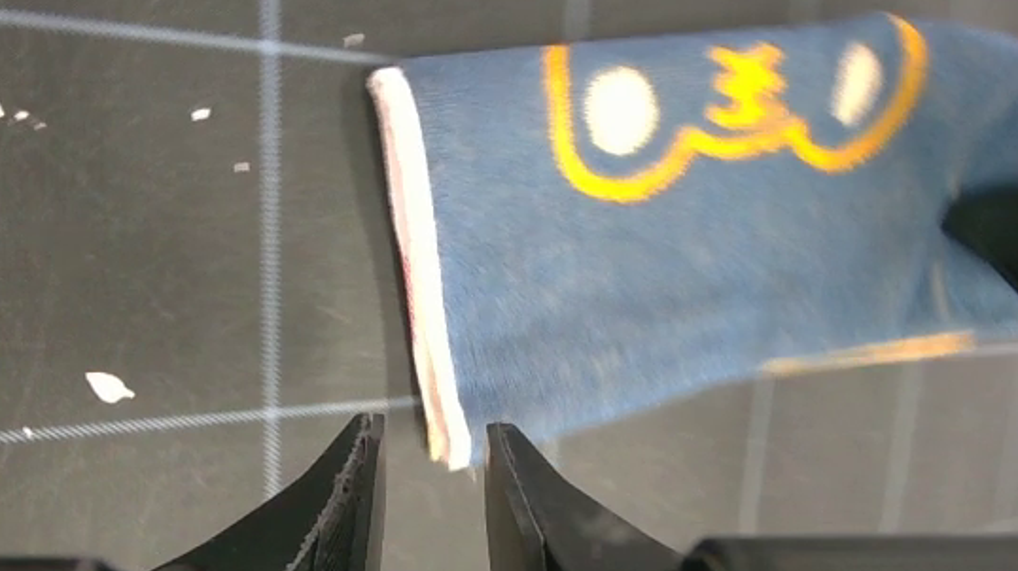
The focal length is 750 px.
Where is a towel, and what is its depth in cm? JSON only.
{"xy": [640, 224], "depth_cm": 26.1}
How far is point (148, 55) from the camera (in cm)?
19.8
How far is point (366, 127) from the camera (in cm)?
22.7
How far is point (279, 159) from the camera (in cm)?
21.8
